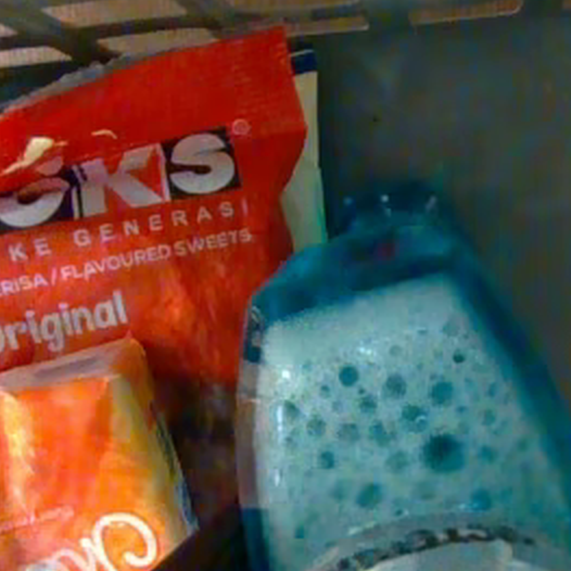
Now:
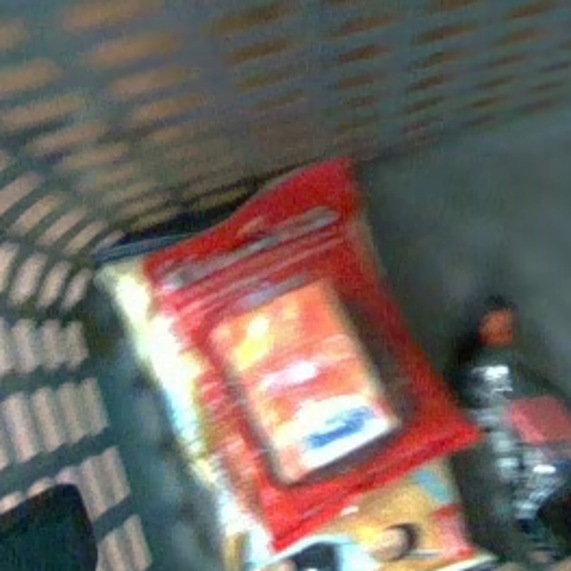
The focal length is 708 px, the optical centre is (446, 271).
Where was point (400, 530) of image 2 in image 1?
out of view
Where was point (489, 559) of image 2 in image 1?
out of view
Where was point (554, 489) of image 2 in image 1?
out of view
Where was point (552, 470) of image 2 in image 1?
out of view
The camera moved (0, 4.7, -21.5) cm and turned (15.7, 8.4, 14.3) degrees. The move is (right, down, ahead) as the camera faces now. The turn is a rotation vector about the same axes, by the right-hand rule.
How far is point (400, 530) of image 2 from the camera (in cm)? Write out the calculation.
Match in image 1: out of view, so can't triangulate
Estimated depth: about 34.7 cm
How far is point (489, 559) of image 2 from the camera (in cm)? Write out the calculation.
Match in image 1: out of view, so can't triangulate
Estimated depth: about 36.2 cm
